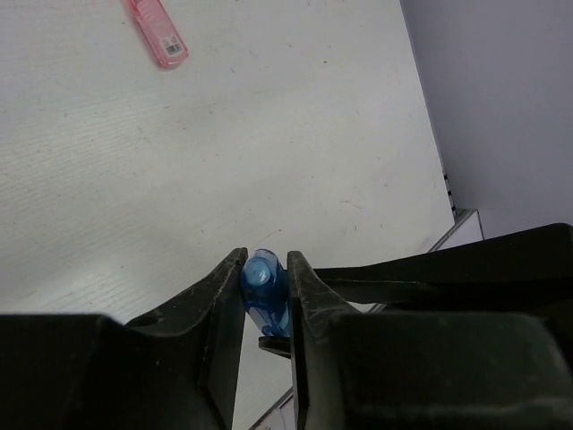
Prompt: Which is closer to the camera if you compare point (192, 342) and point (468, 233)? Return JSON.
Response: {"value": "point (192, 342)"}

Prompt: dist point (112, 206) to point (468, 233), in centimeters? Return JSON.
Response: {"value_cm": 56.7}

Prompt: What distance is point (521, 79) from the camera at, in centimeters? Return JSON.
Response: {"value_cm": 48.3}

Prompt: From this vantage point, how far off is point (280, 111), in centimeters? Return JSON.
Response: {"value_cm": 36.0}

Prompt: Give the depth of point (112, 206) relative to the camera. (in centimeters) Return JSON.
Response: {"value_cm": 26.1}

